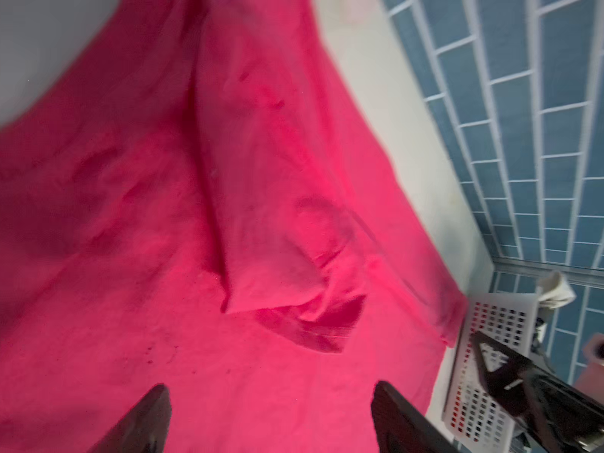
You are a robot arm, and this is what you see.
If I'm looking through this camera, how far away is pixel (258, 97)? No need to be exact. roughly 15 cm
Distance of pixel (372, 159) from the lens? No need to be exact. roughly 26 cm
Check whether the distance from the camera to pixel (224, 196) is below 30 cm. yep
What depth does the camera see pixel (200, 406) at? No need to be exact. roughly 14 cm
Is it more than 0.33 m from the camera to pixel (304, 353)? nope
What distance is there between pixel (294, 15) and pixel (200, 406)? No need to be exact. roughly 24 cm
